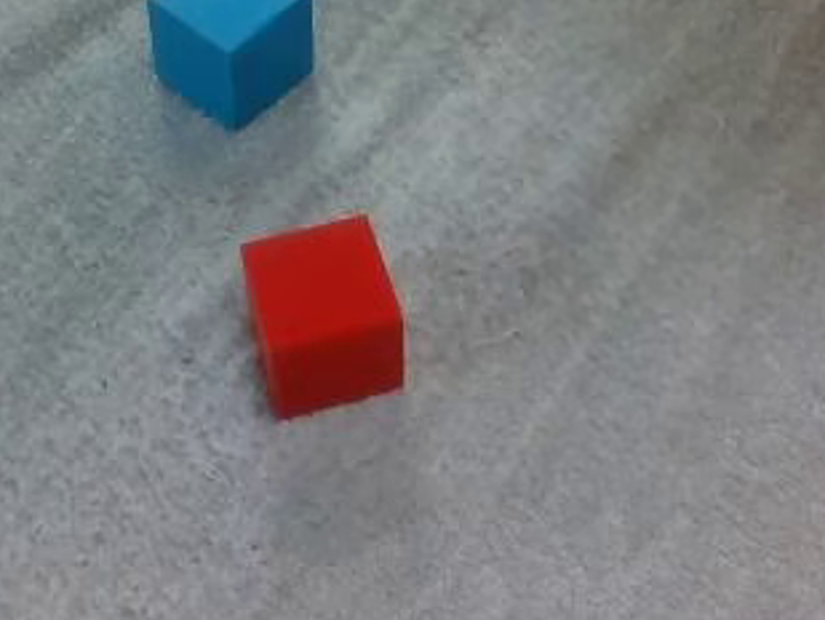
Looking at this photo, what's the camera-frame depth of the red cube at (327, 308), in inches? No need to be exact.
18 in
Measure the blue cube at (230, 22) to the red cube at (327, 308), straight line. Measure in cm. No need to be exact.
11 cm
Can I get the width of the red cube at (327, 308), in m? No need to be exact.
0.04 m
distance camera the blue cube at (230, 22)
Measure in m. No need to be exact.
0.52 m
